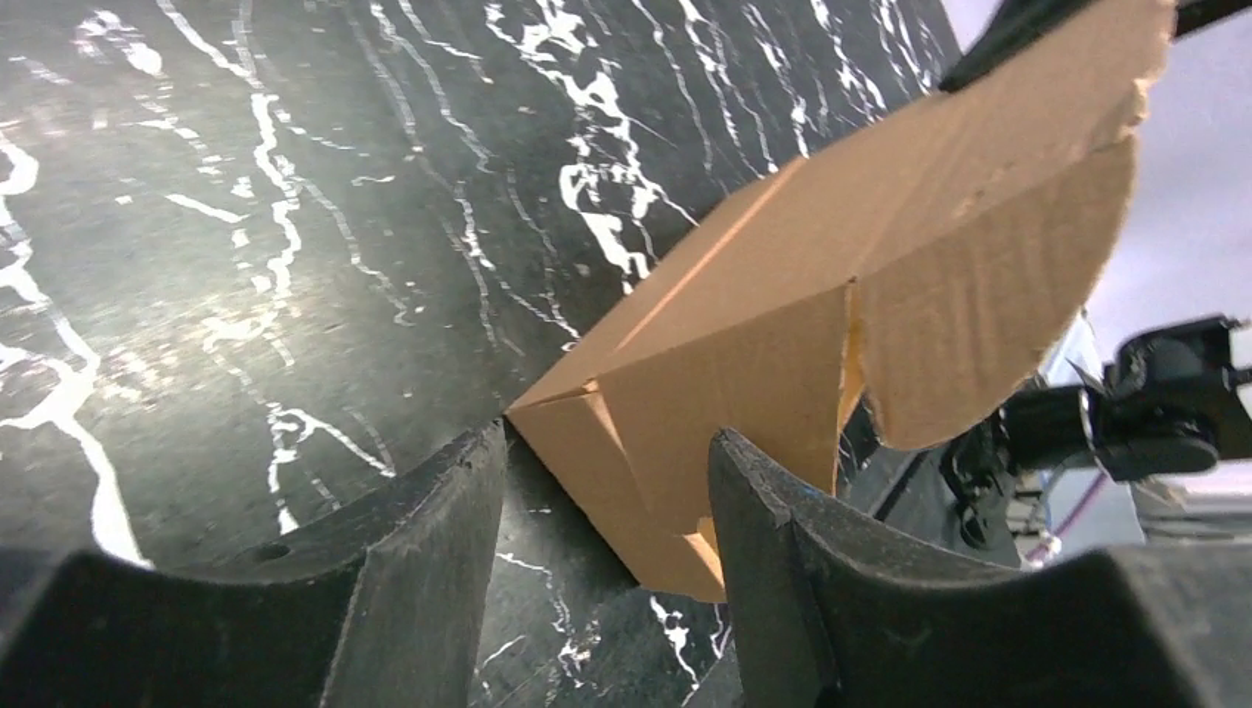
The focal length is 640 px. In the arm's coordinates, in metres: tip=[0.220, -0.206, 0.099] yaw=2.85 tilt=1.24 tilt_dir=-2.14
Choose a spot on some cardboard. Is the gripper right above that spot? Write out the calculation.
Cardboard: at (889, 273)
Where the gripper would land: (450, 465)
Offset right in the picture ≈ 0.024 m
Offset up in the picture ≈ 0.027 m
Picture right, in the arm's axes = (cos(yaw), sin(yaw)) = (cos(2.85), sin(2.85)) = (-0.958, 0.287)
Picture up, in the arm's axes = (-sin(yaw), cos(yaw)) = (-0.287, -0.958)
Move = offset right × picture right + offset up × picture up = 0.024 × (-0.958, 0.287) + 0.027 × (-0.287, -0.958) = (-0.031, -0.019) m
Goal = tip + move = (0.220, -0.206) + (-0.031, -0.019) = (0.189, -0.225) m
Distance to move = √((-0.031)² + (-0.019)²) = 0.036 m
Lined up (within 0.02 m)? 0.036 ≥ 0.02, so no
